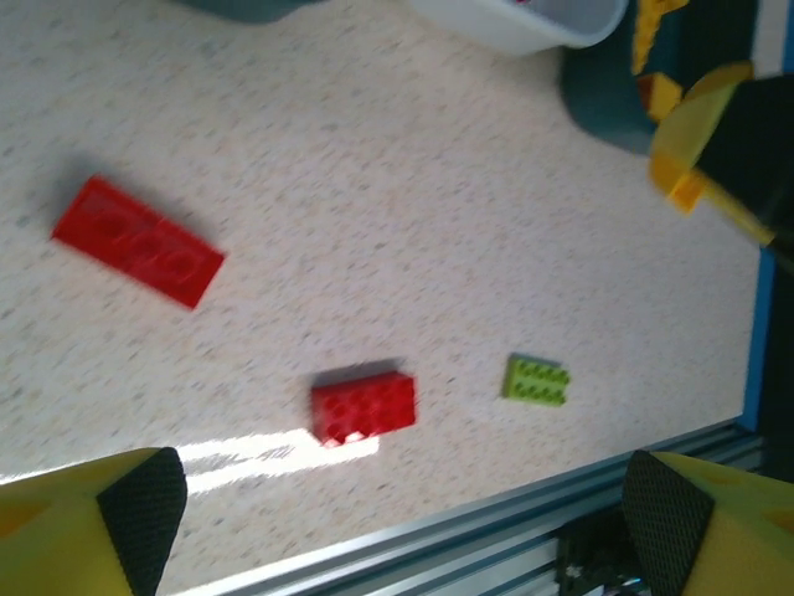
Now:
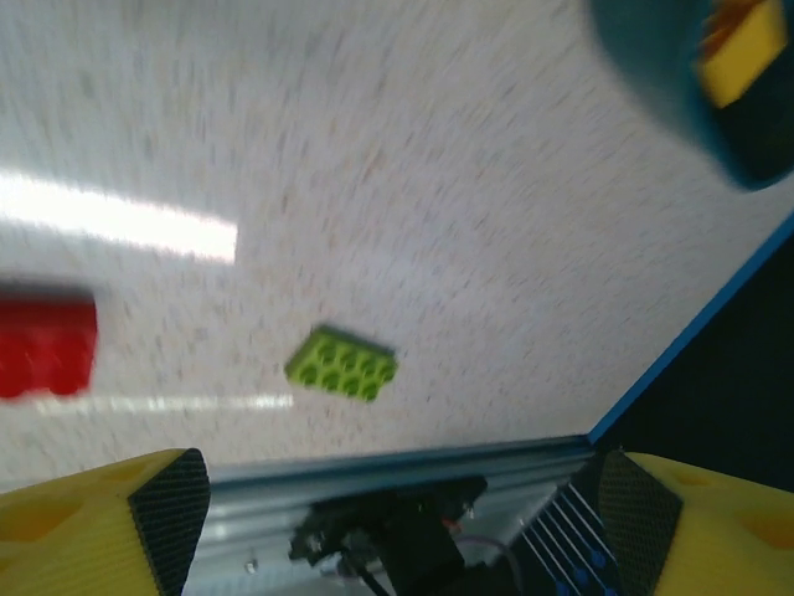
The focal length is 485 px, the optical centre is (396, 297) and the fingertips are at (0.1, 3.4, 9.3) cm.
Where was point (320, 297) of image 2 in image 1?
[504, 335]
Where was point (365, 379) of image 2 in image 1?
[552, 387]
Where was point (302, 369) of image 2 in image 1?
[513, 388]
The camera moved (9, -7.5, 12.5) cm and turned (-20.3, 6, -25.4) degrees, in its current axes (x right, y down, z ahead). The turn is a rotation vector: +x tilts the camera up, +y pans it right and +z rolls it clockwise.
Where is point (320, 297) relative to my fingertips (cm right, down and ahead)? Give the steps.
Same point in image 1: (504, 335)
Lens distortion: small
Without the rotation = (504, 335) rotated by (20.3, -6, 25.4) degrees = (466, 199)
Disparity in x = 466 - 320 = 146 px
Pixels from centre = 466 - 396 = 70 px
Depth = (focal length * move right - pixels from centre * move ahead) / disparity = (485 * 9 - 70 * 12.5) / 146 = (4365 - 875) / 146 = 3490 / 146 = 23.9 cm
Right of the camera = (x - centre x) * depth / focal length = (320 - 396) * 23.9 / 485 = -3.7 cm
Down from the camera = (y - centre y) * depth / focal length = (297 - 297) * 23.9 / 485 = 0.0 cm
Offset = (right, down, depth) - fingertips = (-3.7, 0.0, 23.9) - (0.1, 3.4, 9.3) = (-3.8, -3.4, 14.6) cm
Would closing now pinch that exact spot? no
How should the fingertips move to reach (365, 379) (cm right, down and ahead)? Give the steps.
Same point in image 1: (552, 387)
Lens distortion: small
Without the rotation = (552, 387) rotated by (20.3, -6, 25.4) degrees = (482, 264)
Disparity in x = 482 - 365 = 117 px
Pixels from centre = 482 - 396 = 86 px
Depth = (focal length * move right - pixels from centre * move ahead) / disparity = (485 * 9 - 86 * 12.5) / 117 = (4365 - 1075) / 117 = 3290 / 117 = 28.1 cm
Right of the camera = (x - centre x) * depth / focal length = (365 - 396) * 28.1 / 485 = -1.8 cm
Down from the camera = (y - centre y) * depth / focal length = (379 - 297) * 28.1 / 485 = 4.8 cm
Offset = (right, down, depth) - fingertips = (-1.8, 4.8, 28.1) - (0.1, 3.4, 9.3) = (-1.9, 1.4, 18.8) cm
Would closing now pinch that exact spot? no
